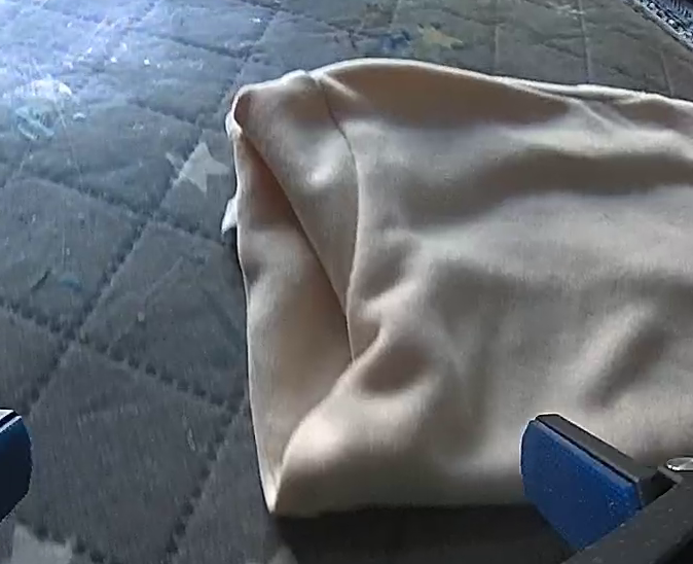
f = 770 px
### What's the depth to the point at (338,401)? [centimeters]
Depth: 19.2 centimeters.

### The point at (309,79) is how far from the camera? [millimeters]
Depth: 261 millimeters.

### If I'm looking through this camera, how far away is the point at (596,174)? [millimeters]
Depth: 277 millimeters.

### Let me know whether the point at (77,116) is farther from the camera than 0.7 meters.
No.

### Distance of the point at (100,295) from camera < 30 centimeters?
Yes.

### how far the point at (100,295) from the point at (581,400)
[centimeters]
It comes to 14.7 centimeters.

